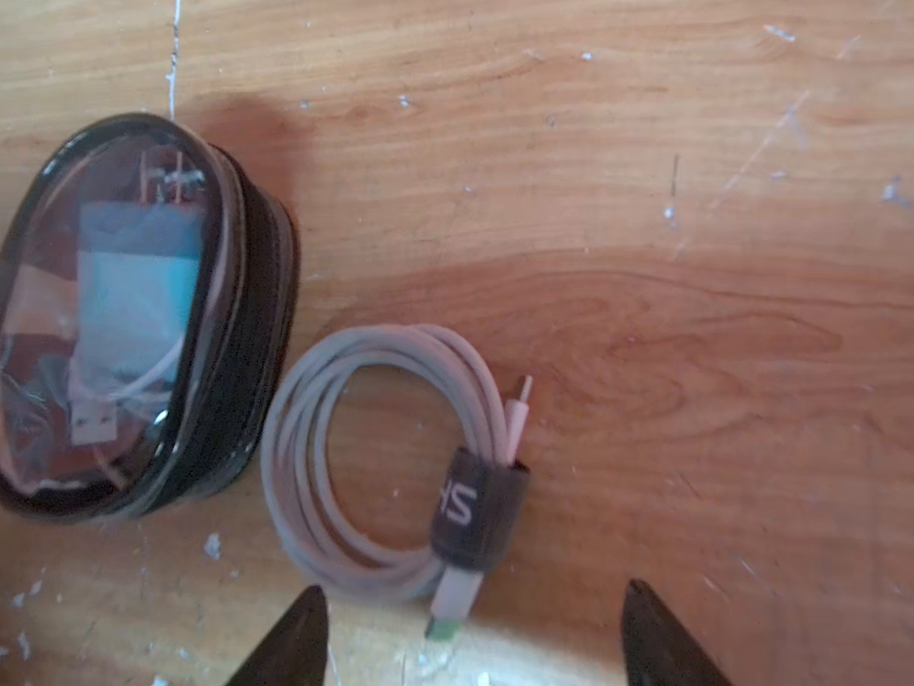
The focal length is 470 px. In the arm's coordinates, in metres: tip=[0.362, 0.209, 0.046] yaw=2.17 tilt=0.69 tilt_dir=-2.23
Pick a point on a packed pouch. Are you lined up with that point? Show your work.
Packed pouch: at (130, 314)
Going straight down, the gripper lands at: (511, 567)
Offset right in the image ~ -0.101 m
Offset up in the image ~ 0.062 m
Image right, in the arm's axes = (cos(yaw), sin(yaw)) = (cos(2.17), sin(2.17)) = (-0.564, 0.826)
Image up, in the arm's axes = (-sin(yaw), cos(yaw)) = (-0.826, -0.564)
Move = offset right * image right + offset up * image up = -0.101 * (-0.564, 0.826) + 0.062 * (-0.826, -0.564) = (0.006, -0.118) m
Goal = tip + move = (0.362, 0.209) + (0.006, -0.118) = (0.368, 0.091) m
Length of the move = sqrt(0.006**2 + (-0.118)**2) = 0.118 m
Lined up (within 0.02 m)? 0.118 >= 0.02, so no
